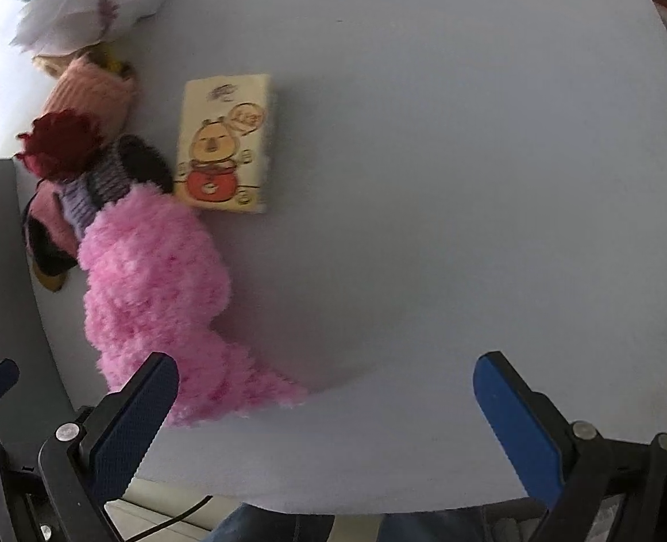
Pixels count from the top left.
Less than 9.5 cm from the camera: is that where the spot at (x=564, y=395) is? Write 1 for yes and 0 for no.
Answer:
0
